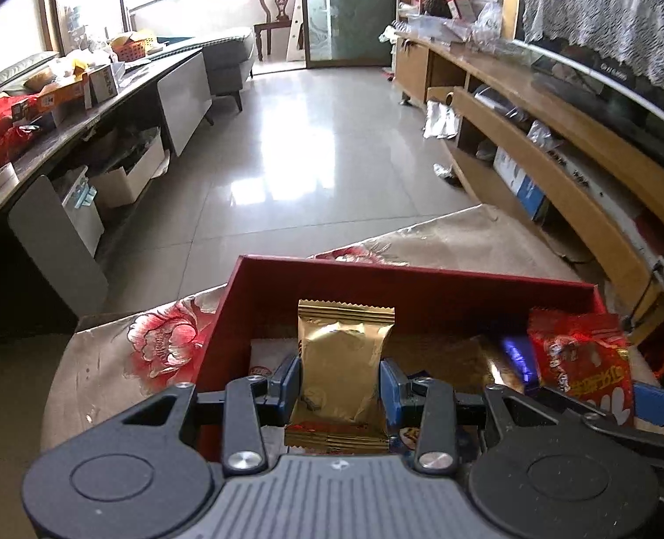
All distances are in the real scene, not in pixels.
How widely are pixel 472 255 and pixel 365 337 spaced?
8.22 inches

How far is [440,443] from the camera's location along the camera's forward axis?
64mm

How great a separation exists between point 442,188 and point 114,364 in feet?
2.932

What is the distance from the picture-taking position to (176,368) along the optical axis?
23.7 centimetres

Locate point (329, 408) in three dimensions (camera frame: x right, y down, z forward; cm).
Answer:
(-0.1, 6.0, 13.2)

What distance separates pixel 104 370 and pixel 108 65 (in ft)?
2.340

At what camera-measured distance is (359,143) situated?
1120 millimetres

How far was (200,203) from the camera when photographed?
0.881 m

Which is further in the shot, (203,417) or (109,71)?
(109,71)

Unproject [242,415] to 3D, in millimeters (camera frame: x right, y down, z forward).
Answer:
(-24, 38, 77)

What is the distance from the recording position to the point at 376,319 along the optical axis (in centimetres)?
15.2

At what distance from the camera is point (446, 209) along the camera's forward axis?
2.675ft

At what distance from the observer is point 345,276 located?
21.9 cm

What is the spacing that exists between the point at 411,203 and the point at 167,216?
67.7cm

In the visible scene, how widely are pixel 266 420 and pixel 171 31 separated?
11.864ft

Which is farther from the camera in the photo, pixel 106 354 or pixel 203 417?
pixel 106 354

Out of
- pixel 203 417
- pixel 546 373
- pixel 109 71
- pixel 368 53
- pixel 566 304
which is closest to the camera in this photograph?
pixel 203 417

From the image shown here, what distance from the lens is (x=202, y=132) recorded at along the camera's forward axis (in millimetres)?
1275

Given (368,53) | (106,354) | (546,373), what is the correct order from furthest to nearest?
(368,53)
(106,354)
(546,373)

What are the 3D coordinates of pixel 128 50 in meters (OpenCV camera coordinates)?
(-1.008, -1.106, 1.106)

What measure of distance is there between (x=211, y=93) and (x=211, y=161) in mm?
515

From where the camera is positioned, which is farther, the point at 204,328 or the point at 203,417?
the point at 204,328

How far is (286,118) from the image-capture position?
1.330 meters
